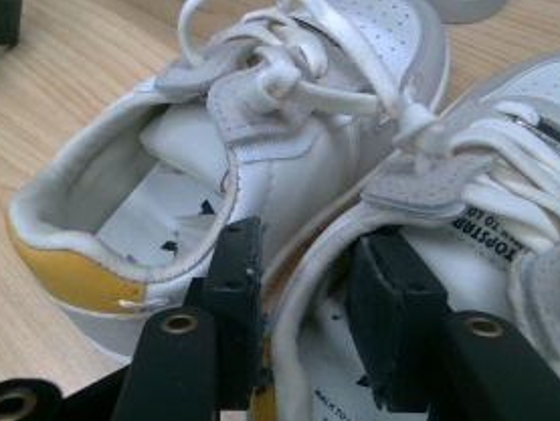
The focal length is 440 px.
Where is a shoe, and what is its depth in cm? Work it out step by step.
Pixel: (247, 134)
Opposite edges: (153, 77), (314, 221)
Span in pixels = √((314 − 153)² + (221 − 77)²) = 216 px
True span ≈ 5.5 cm
Depth = focal length × true span / span in pixels = 440 × 5.5 / 216 = 11.2 cm
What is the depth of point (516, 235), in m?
0.083
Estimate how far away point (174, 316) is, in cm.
7.0
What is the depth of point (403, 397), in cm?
7.5
